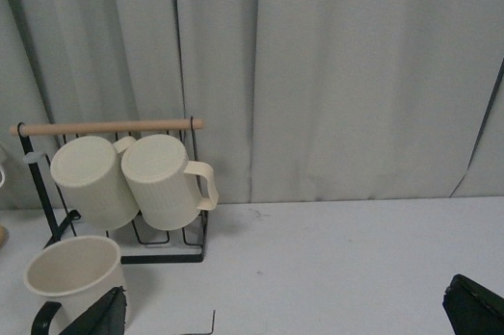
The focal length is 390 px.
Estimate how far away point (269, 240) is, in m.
0.568
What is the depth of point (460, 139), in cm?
57.0
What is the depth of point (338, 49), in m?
0.497
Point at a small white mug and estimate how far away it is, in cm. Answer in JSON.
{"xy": [86, 169], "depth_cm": 42.6}
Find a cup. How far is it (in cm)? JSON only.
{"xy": [158, 169], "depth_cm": 42.5}
